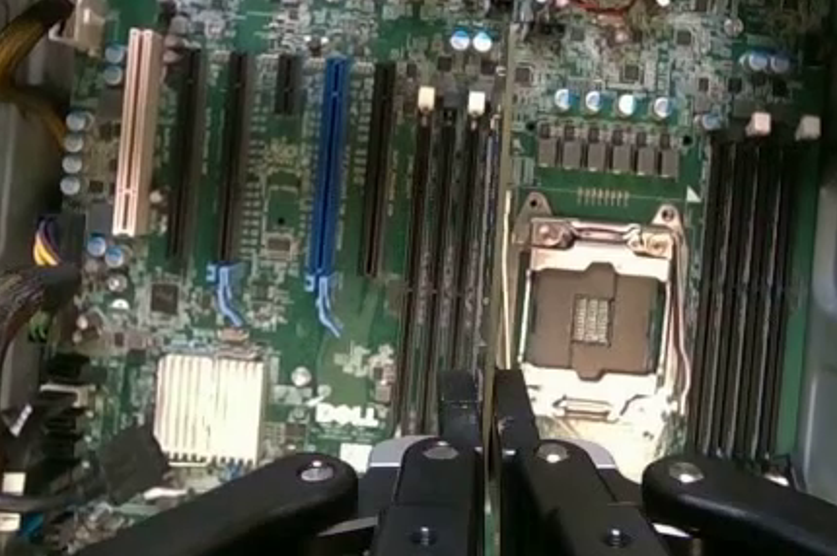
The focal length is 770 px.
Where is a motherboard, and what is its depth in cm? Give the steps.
Pixel: (353, 181)
Edges: (87, 223), (708, 209)
Size in pixels = sqrt((708 - 87)^2 + (223 - 209)^2) = 621 px
True size: about 26.2 cm
Distance from the camera = focal length * true size / size in pixels = 770 * 26.2 / 621 = 32.5 cm
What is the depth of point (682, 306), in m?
0.319
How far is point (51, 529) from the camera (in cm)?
31.7
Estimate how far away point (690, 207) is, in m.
0.322
